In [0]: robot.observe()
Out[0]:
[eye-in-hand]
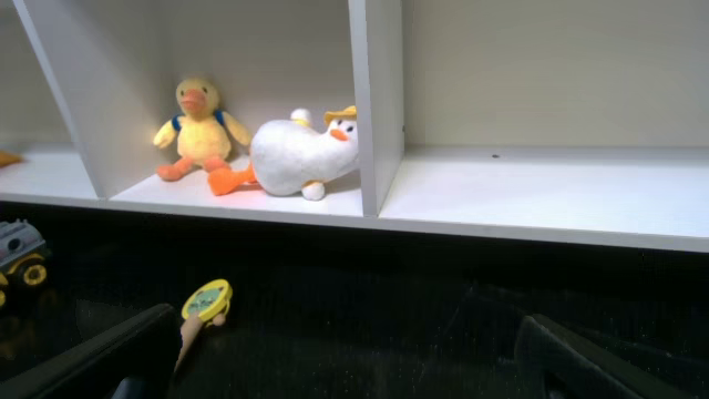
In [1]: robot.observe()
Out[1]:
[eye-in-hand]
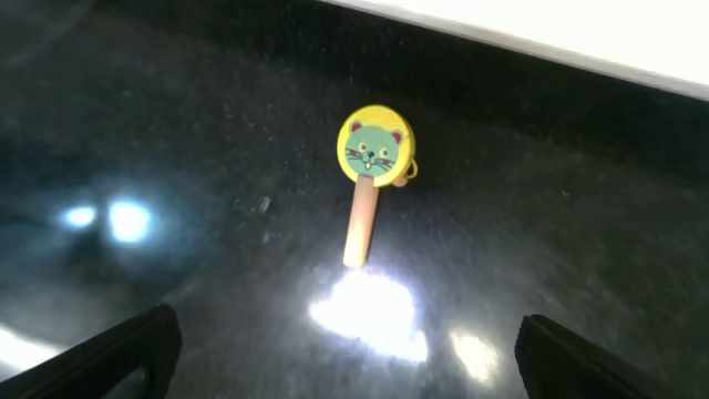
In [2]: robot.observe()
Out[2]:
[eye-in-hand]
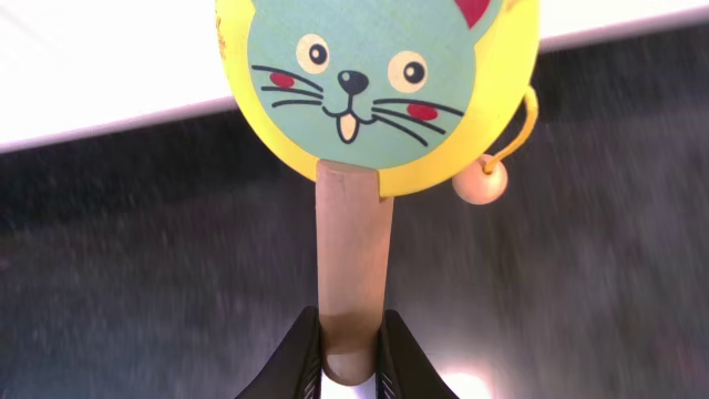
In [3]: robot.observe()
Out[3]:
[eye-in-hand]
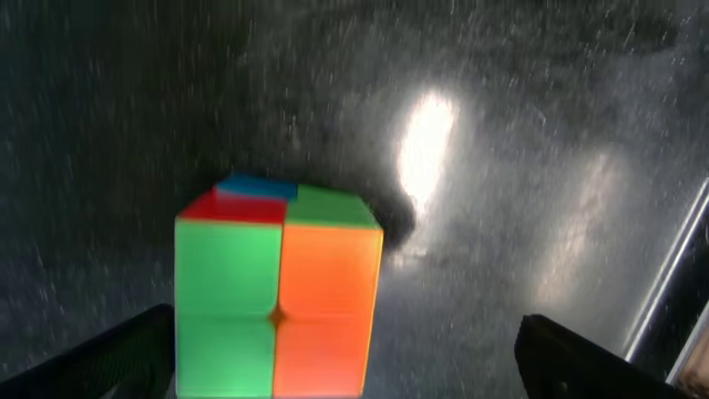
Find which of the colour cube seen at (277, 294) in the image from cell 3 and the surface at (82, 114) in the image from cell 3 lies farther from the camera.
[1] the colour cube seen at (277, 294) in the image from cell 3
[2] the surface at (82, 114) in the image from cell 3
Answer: 2
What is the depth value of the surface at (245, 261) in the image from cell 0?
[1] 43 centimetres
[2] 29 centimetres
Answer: 1
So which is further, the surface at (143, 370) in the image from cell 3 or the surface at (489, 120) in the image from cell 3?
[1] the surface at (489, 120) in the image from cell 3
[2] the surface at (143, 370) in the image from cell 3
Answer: 1
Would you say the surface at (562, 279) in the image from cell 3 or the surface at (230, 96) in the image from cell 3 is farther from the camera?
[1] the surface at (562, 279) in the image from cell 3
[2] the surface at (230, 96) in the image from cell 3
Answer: 1
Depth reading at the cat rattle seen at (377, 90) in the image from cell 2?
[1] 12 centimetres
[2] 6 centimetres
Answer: 2
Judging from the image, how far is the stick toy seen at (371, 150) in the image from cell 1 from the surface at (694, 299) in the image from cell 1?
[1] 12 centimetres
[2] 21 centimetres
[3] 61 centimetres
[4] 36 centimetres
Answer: 2
